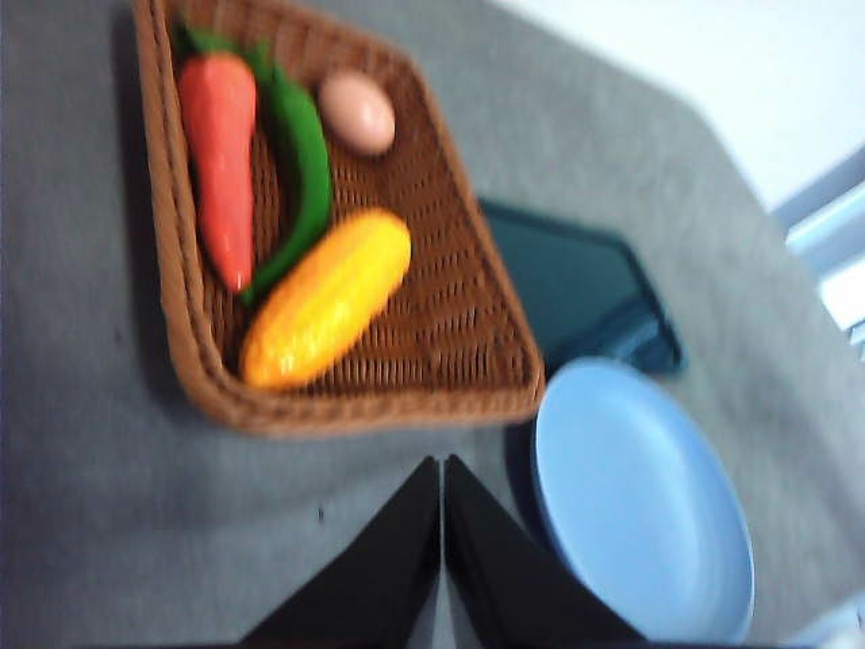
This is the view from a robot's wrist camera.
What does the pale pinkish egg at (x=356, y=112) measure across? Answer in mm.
about 63 millimetres
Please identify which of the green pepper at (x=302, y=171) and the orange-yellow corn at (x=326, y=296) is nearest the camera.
the orange-yellow corn
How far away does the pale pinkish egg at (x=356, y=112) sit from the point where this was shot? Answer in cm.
about 41.4 centimetres
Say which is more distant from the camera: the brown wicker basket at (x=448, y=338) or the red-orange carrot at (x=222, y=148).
the brown wicker basket
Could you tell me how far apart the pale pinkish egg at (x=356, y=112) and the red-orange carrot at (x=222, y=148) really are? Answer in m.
about 0.121 metres
